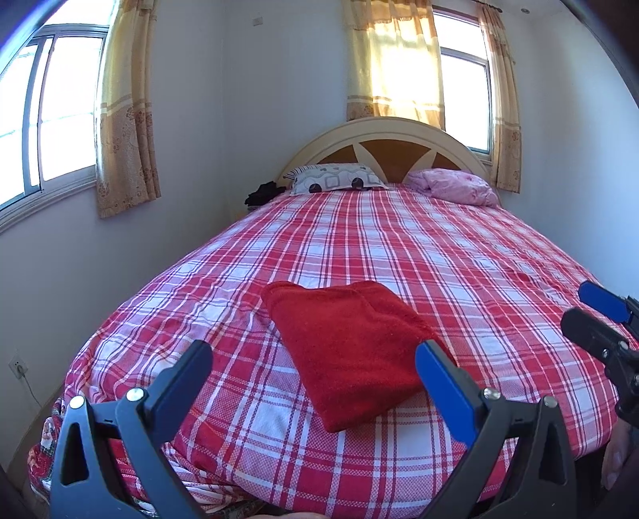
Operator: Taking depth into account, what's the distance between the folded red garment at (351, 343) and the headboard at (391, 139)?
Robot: 1813 millimetres
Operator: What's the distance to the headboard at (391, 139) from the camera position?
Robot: 1599 millimetres
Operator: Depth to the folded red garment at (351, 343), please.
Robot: 263 millimetres
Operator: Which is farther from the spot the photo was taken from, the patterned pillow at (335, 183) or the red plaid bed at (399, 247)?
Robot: the patterned pillow
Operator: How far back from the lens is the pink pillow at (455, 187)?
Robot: 1250 millimetres
